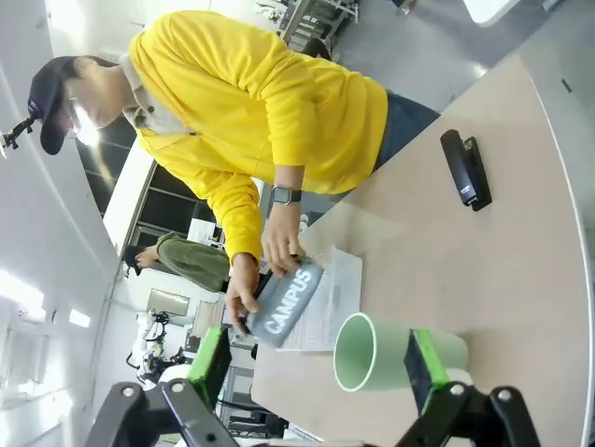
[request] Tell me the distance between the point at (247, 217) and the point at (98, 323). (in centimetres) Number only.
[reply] 467.6
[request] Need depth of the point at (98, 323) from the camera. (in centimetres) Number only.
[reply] 426.8
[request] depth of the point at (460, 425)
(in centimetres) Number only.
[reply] 8.6
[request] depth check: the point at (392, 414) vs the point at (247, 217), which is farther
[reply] point at (247, 217)
